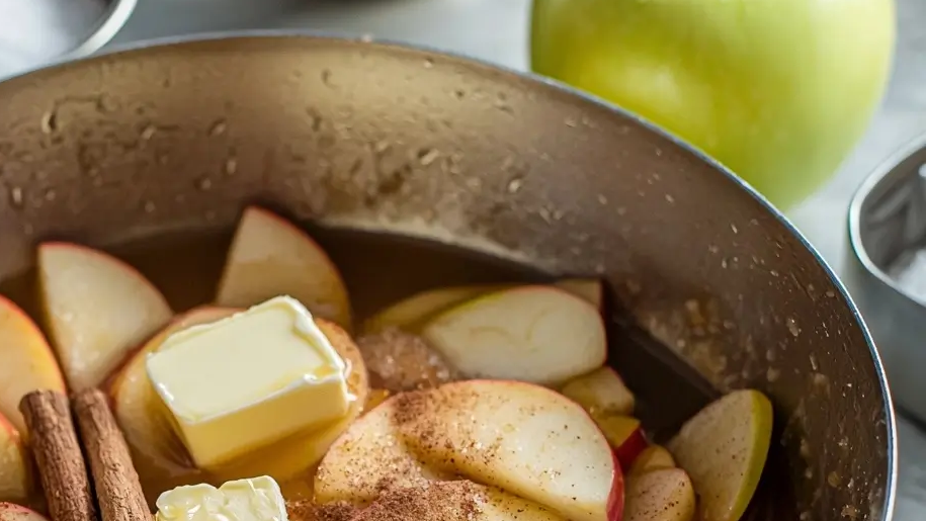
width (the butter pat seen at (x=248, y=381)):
4.0 cm.
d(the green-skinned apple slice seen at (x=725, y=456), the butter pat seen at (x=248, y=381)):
10.9 cm.
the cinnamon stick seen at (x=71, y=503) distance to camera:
45.7 cm.
